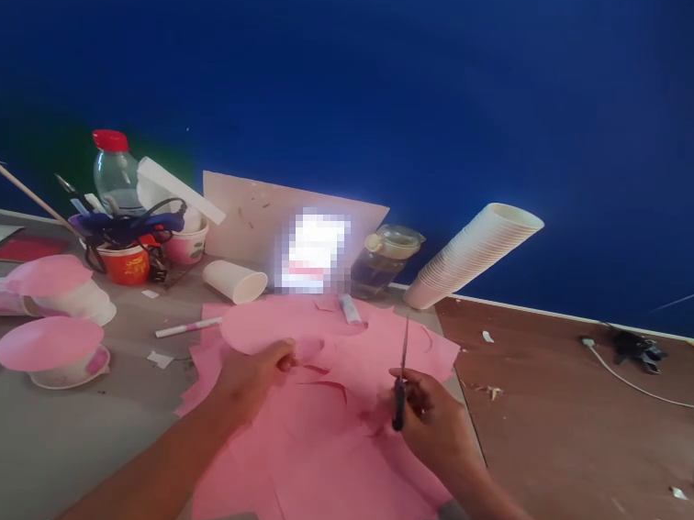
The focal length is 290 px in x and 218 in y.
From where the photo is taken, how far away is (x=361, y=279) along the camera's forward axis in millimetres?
462

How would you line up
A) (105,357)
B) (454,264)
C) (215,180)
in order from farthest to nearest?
(454,264) → (215,180) → (105,357)

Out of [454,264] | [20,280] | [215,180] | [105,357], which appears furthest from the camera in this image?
[454,264]

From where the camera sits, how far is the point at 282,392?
0.304 metres

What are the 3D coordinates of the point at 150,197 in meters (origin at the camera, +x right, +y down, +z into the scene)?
(-0.243, -0.104, 0.344)

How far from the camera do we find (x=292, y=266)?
18.90 inches

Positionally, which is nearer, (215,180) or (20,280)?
(20,280)

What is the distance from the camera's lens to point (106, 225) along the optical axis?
0.297 m

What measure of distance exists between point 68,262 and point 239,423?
0.276 meters

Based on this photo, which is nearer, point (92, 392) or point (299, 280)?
point (92, 392)

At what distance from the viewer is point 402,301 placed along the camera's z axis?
20.82 inches

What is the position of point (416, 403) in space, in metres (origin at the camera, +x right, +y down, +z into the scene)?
(0.073, 0.199, 0.298)

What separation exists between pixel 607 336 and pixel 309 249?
1.954 ft

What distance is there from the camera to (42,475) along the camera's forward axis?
0.726 feet

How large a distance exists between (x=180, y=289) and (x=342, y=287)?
25.1cm

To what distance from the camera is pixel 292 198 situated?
0.407 metres

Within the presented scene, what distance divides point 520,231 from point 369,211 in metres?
0.181

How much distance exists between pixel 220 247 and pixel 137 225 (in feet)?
0.577

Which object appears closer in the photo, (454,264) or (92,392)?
(92,392)

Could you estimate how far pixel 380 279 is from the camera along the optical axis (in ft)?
1.521

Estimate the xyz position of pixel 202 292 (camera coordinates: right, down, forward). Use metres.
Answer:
(-0.213, 0.063, 0.403)

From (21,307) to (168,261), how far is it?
0.198 meters

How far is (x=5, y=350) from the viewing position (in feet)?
0.652
